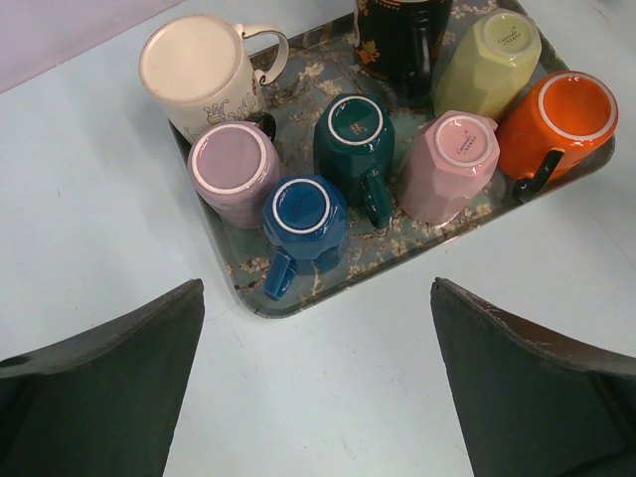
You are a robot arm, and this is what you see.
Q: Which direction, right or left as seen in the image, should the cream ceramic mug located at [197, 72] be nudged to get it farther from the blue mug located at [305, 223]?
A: left
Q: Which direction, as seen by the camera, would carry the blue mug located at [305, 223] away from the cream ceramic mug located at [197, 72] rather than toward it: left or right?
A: right
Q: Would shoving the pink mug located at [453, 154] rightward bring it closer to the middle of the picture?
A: no
